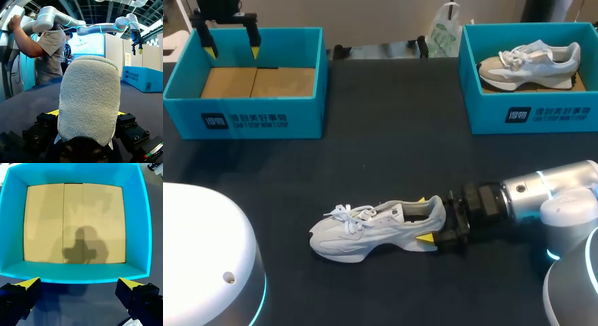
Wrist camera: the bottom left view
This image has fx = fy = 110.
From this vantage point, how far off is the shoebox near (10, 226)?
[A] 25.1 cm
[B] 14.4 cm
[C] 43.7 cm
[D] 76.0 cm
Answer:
A
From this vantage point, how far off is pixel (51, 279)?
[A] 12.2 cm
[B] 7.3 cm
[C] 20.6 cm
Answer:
C
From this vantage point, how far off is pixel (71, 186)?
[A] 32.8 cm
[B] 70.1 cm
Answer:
A
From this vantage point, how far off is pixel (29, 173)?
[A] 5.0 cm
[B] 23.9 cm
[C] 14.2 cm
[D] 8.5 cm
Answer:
B
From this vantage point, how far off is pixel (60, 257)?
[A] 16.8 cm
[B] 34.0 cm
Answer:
B
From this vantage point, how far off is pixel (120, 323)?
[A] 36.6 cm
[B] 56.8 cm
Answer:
A
